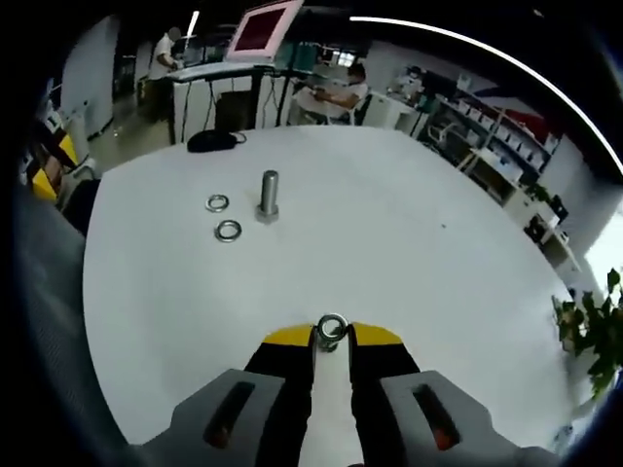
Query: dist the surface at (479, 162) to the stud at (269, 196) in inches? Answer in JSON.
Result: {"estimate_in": 208.9}
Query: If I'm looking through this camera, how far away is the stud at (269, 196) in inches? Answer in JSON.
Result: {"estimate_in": 9.5}
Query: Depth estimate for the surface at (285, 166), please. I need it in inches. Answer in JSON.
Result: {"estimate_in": 14.8}
